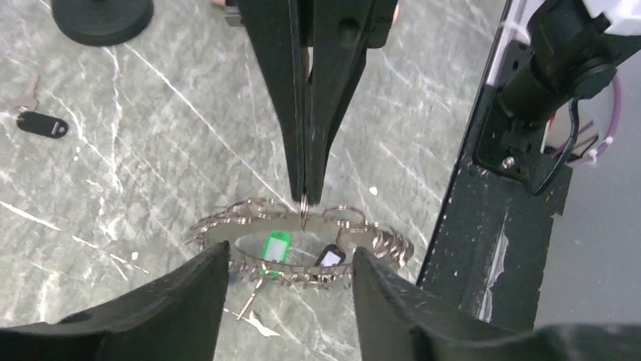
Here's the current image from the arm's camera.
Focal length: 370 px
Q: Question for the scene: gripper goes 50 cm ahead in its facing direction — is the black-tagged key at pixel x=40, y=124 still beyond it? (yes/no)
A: No
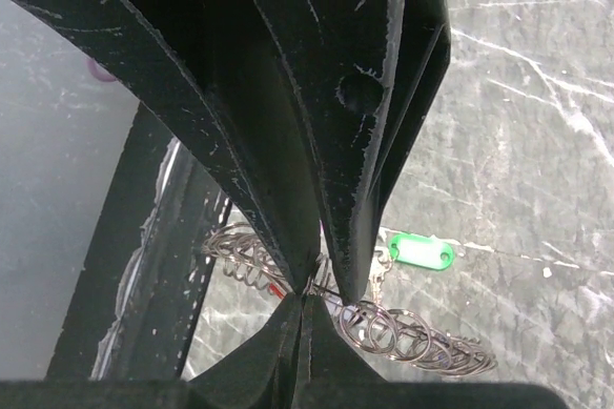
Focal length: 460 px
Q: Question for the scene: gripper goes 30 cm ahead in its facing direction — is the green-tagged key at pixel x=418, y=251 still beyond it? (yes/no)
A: No
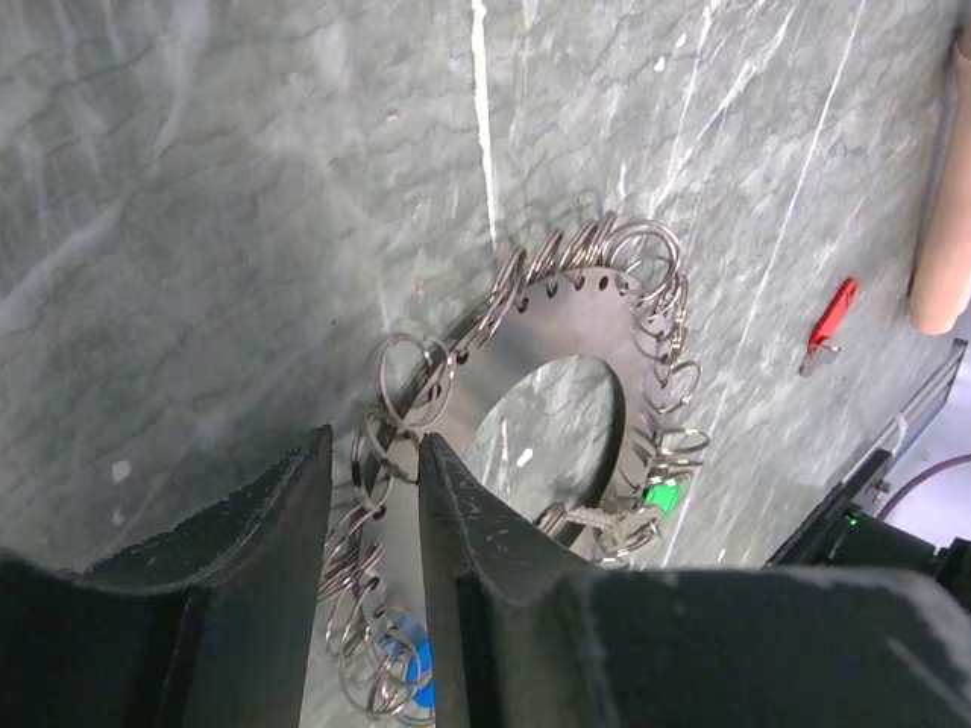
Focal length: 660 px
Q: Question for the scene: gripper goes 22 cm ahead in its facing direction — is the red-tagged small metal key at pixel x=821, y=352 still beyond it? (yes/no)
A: No
